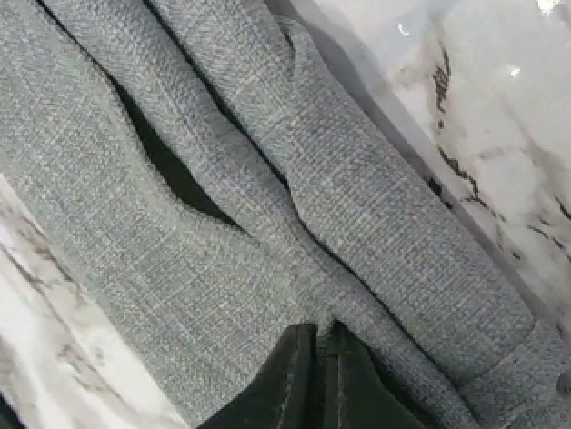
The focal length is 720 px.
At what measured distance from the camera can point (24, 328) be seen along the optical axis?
25.7 cm

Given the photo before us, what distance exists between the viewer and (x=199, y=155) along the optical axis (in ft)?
0.462

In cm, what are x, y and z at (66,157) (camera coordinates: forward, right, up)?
(16.8, -4.9, 1.3)

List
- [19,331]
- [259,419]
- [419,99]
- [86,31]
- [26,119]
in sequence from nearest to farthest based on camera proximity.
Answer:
[259,419] < [419,99] < [86,31] < [26,119] < [19,331]

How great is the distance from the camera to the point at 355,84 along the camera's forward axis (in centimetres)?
13.2

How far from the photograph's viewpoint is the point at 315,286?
0.447 ft

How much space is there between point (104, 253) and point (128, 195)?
0.017m

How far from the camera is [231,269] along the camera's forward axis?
0.156m

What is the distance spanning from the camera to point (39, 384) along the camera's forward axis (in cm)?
27.0

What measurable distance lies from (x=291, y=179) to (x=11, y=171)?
0.258 ft

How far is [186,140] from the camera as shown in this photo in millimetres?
142

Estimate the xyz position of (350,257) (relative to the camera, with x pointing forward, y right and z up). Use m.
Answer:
(0.130, 0.012, -0.008)

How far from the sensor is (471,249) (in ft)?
0.411

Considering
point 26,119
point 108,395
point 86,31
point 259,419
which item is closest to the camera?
point 259,419

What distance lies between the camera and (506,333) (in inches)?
4.91

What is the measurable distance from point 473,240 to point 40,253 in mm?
150

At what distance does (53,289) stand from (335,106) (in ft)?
0.461

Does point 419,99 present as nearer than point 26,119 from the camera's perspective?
Yes

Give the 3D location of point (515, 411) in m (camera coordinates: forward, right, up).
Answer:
(0.129, 0.043, -0.037)

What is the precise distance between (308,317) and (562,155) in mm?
61

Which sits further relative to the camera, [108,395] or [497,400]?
[108,395]

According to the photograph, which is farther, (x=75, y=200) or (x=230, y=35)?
(x=75, y=200)
